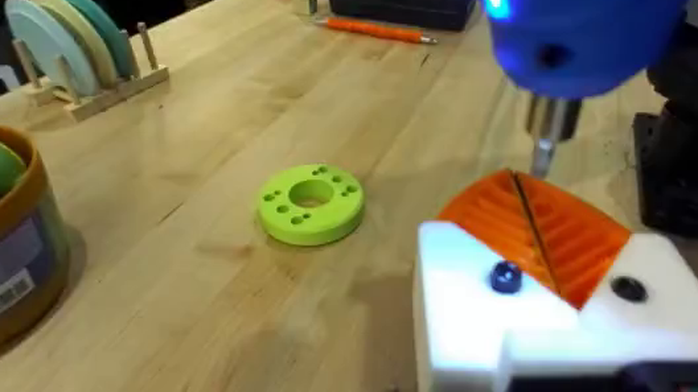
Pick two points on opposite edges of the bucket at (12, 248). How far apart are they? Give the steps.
Actual size ≈ 12.9 cm
Opposite edges: (24, 133), (24, 333)
Size in pixels = 333 - 133 = 200 px
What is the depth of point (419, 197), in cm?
43.7
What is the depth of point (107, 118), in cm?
52.4
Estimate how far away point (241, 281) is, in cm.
35.1
